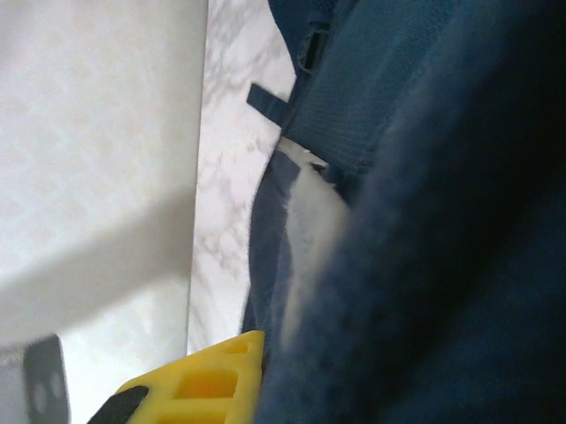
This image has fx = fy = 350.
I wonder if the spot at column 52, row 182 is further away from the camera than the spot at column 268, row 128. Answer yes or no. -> yes
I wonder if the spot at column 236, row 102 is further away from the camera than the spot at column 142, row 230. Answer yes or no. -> no
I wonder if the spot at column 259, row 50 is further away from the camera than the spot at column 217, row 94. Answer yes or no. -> no
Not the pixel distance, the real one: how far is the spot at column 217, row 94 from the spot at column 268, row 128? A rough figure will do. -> 148 mm
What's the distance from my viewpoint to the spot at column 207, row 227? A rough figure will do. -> 497 mm
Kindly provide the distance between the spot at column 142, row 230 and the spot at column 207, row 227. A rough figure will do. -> 132 mm
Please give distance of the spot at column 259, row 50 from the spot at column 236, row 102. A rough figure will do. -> 69 mm
